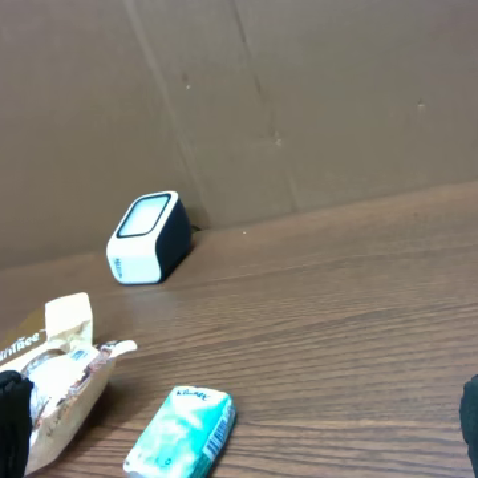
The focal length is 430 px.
Operator: From the teal pack, which vertical direction in the image leads to the scanner? Say up or down. Answer in JSON.
Robot: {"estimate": "up"}
Operator: Would you say the scanner is wider than 8 cm? Answer in JSON.
Robot: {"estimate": true}
Operator: Does the teal pack have to move farther from or closer to the camera to get to the scanner? Answer in JSON.
Robot: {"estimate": "farther"}
